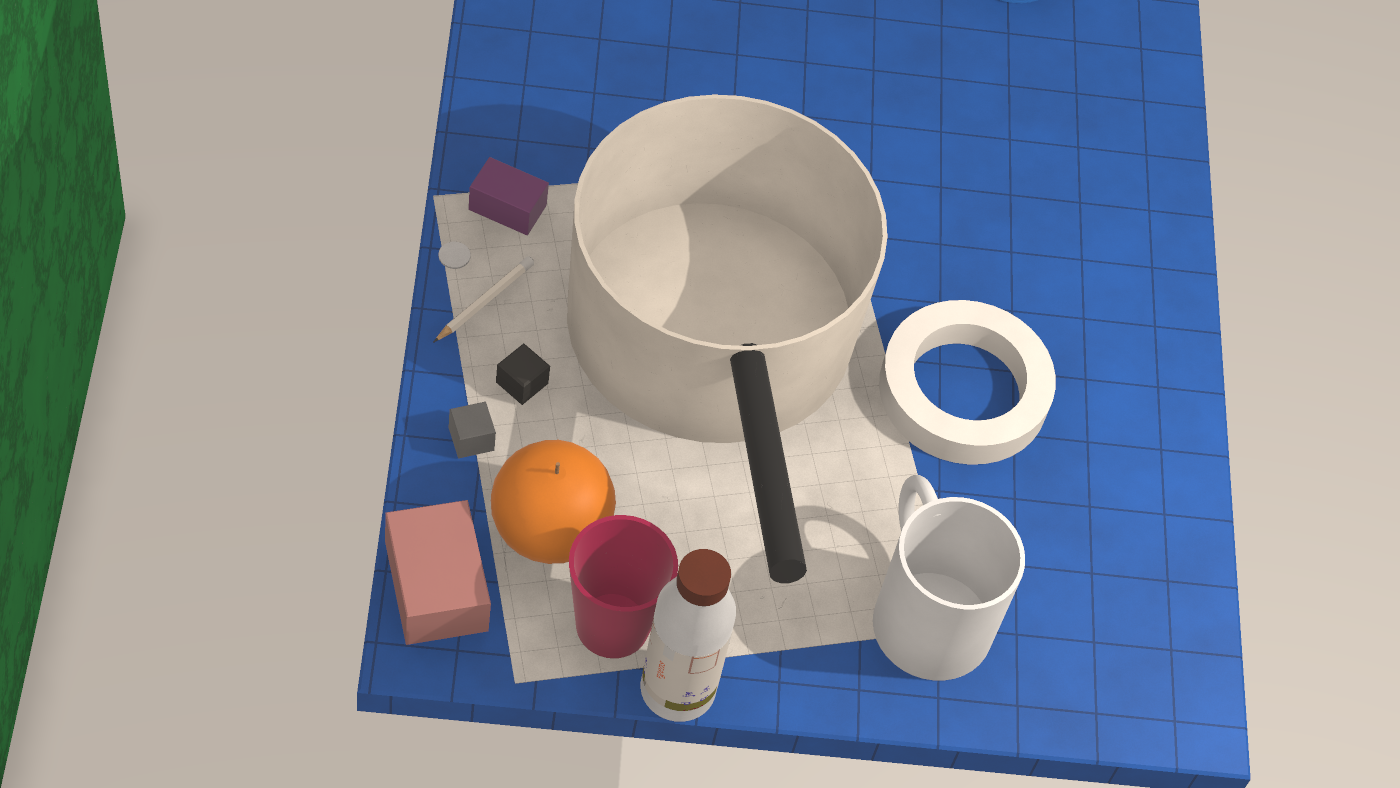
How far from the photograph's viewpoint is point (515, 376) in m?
1.659

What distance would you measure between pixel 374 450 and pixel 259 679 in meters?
0.267

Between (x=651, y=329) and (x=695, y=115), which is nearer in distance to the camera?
(x=651, y=329)

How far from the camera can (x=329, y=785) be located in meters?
2.317

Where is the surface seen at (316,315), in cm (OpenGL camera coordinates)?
(-38.5, 7.9, -258.5)

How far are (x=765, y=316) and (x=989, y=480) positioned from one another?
187 mm

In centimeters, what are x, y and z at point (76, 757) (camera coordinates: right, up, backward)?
(-55.8, -32.5, -230.5)

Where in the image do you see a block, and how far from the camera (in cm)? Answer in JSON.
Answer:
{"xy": [437, 572], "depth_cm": 156.2}

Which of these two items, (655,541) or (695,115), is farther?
(695,115)

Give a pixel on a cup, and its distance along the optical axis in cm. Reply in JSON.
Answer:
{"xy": [619, 578], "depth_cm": 159.2}

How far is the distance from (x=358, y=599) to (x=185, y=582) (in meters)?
0.162

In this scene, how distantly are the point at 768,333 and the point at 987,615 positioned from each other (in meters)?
0.284

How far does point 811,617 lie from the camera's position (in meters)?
1.616

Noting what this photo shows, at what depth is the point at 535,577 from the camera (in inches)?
63.37

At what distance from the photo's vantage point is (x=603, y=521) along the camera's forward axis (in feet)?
5.063

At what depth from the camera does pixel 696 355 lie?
158.9 centimetres

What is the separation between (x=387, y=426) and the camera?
252.4 cm

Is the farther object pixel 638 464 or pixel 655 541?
pixel 638 464

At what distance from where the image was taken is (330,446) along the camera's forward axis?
2.505 meters
